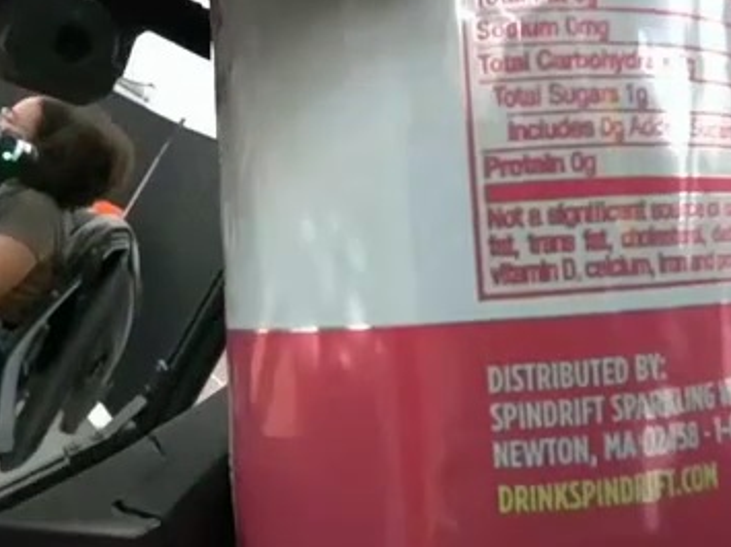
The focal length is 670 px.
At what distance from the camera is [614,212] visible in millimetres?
59

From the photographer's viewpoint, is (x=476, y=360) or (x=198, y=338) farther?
(x=198, y=338)

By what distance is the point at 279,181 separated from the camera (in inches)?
2.62

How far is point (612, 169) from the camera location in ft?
0.194

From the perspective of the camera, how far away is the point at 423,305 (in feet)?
0.197

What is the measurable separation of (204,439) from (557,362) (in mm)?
41

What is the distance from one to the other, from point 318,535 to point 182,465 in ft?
0.057

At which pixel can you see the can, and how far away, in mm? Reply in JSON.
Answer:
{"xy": [526, 284], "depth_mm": 59}

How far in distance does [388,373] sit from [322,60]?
3.0cm

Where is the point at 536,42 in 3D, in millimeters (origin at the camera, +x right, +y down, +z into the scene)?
(16, -21, 60)

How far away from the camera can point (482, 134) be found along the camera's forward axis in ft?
0.197

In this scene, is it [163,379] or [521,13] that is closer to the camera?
[521,13]

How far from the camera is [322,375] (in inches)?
2.49

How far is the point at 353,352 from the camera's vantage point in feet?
0.203

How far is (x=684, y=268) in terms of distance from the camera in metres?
0.059

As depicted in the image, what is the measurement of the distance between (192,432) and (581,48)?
59 millimetres

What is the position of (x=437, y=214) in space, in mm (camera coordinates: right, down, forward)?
(7, -5, 60)
